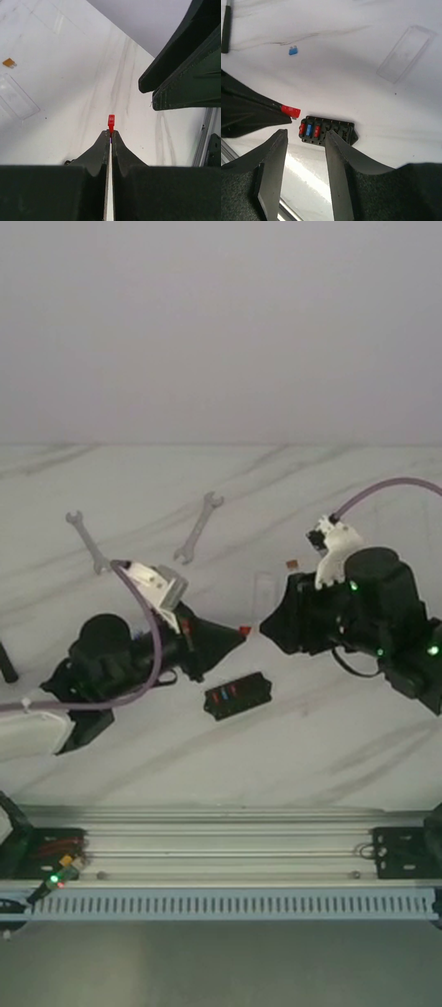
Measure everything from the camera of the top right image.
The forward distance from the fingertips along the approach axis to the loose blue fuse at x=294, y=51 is 11 inches.
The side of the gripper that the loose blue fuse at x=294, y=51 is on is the left.
